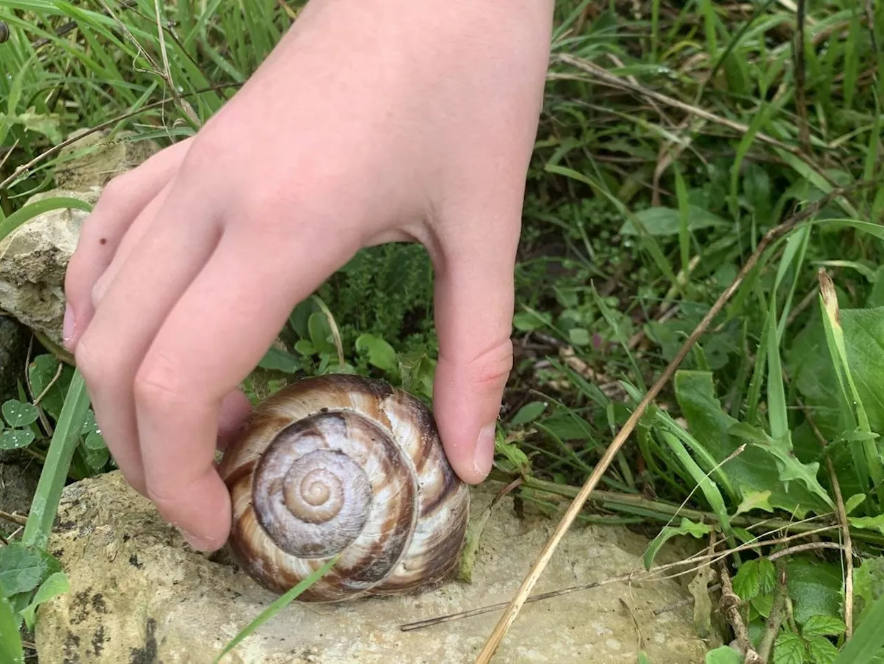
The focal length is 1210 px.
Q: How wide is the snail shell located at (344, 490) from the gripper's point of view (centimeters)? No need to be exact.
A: 5 centimeters
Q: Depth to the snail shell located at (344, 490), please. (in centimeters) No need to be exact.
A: 22 centimeters
